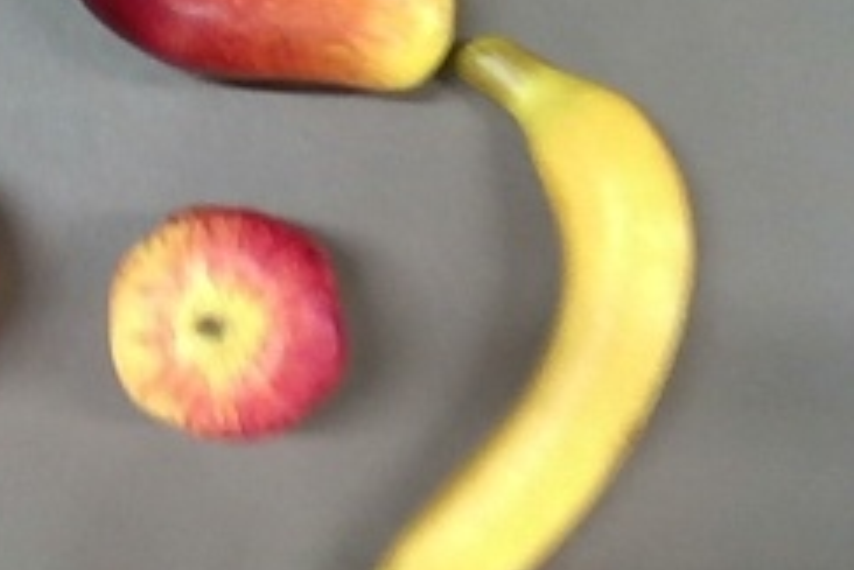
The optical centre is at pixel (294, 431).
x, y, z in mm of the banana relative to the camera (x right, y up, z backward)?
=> (86, 24, -402)
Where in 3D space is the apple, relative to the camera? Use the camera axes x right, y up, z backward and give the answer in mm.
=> (-18, 31, -381)
